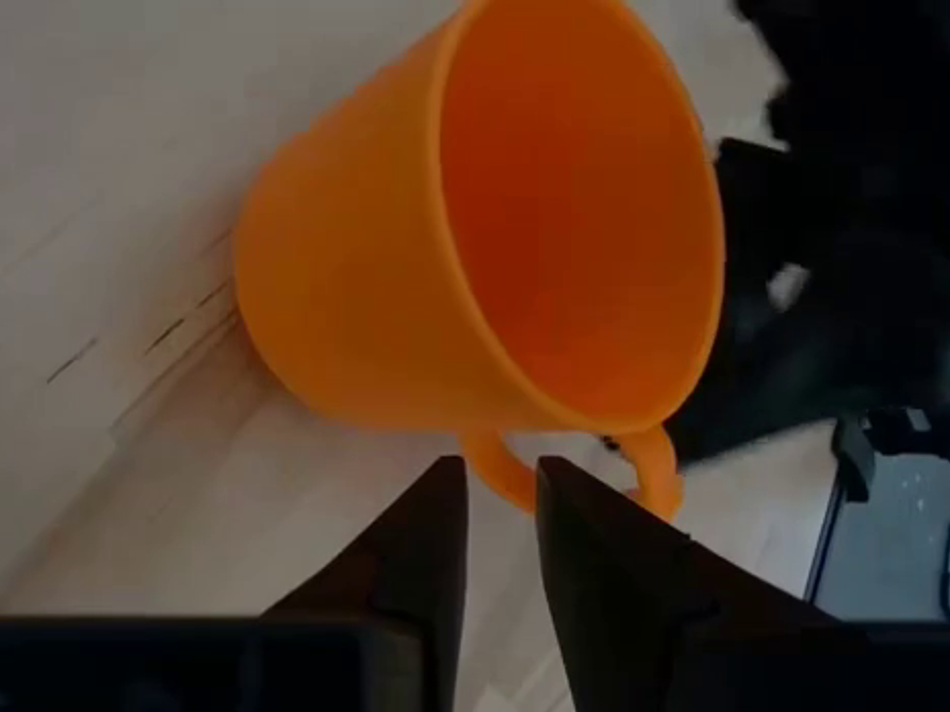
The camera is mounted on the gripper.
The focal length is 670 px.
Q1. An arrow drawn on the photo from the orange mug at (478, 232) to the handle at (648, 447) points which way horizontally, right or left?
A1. Right

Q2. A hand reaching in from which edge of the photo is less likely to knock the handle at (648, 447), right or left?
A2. Left

